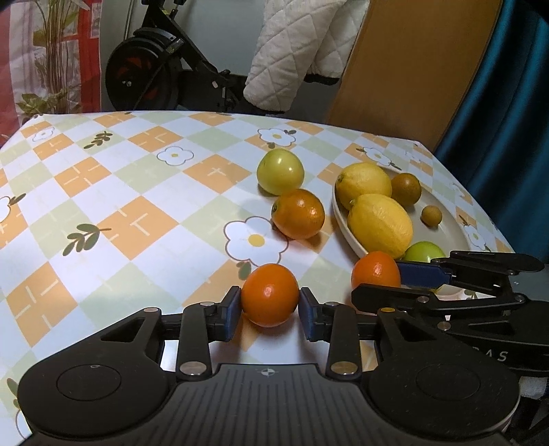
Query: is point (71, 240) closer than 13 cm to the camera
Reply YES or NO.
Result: NO
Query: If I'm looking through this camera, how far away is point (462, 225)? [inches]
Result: Around 12.8 in.
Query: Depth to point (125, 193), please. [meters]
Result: 0.219 m.
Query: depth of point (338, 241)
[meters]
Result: Roughly 0.240 m from the viewpoint.
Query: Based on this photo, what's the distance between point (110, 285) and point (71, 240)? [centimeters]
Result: It comes to 6.2 cm.
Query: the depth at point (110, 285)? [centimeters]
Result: I'd say 15.8 cm.
